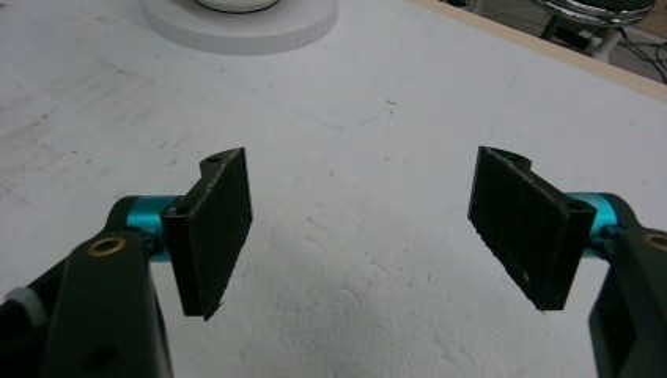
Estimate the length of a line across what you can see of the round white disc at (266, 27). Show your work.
Actual size: about 14.0 cm
Edge pixels: (153, 27), (332, 27)
Apparent size = 332 - 153 = 179 px
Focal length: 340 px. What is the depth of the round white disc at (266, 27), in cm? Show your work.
Depth = focal length * actual size / apparent size = 340 * 14.0 / 179 = 26.6 cm
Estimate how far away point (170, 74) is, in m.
0.233
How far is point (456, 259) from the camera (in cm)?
16.9
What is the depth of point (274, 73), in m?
0.245
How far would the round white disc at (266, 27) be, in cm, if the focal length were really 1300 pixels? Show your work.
Depth = focal length * actual size / apparent size = 1300 * 14.0 / 179 = 101.7 cm
